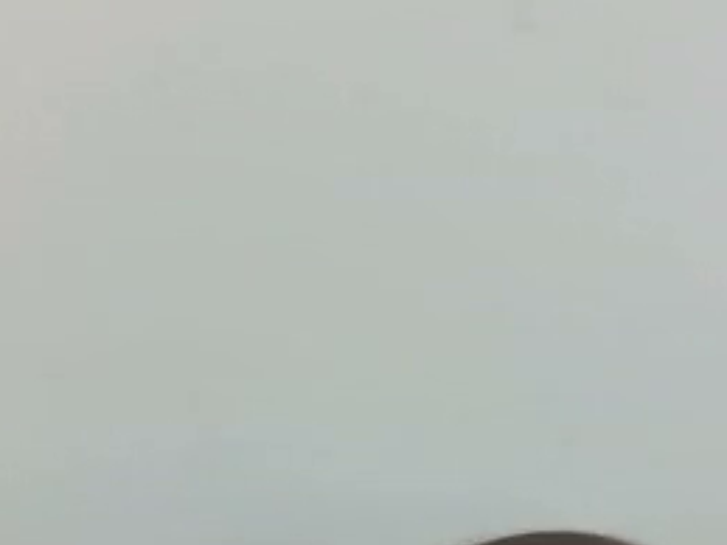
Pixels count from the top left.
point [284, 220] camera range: 688 mm
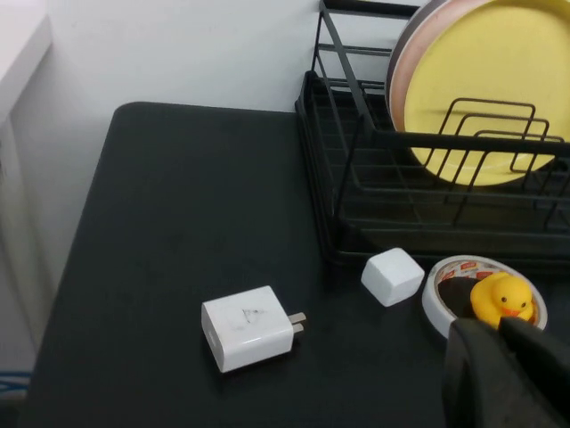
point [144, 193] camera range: 537 mm
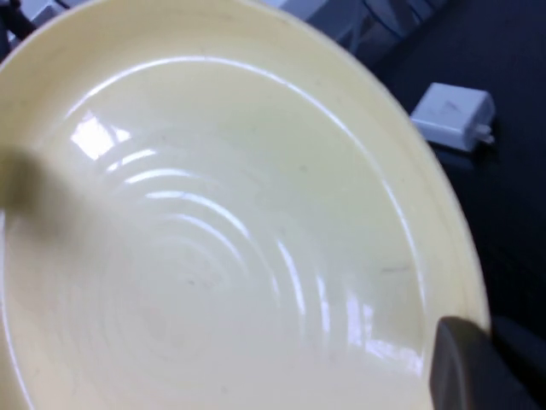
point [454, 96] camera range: 456 mm
